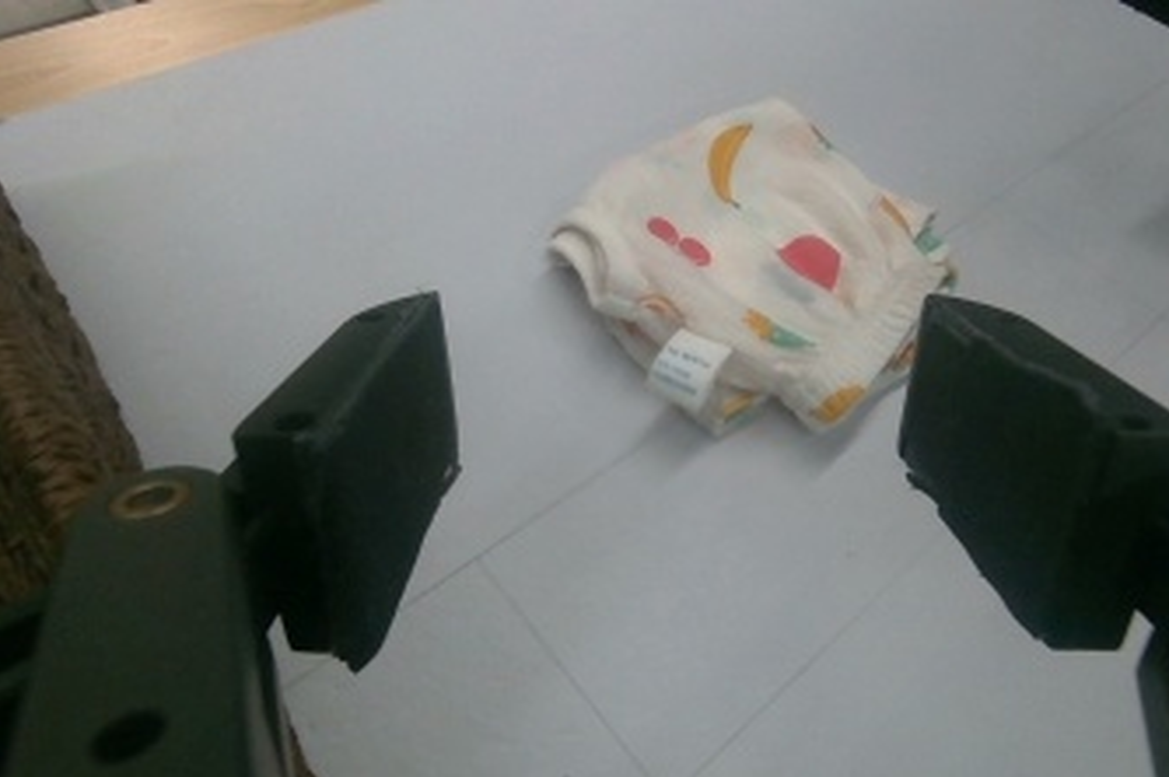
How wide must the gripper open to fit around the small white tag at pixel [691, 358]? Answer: 0.8 in
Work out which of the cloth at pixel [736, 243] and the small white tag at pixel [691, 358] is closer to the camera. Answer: the small white tag
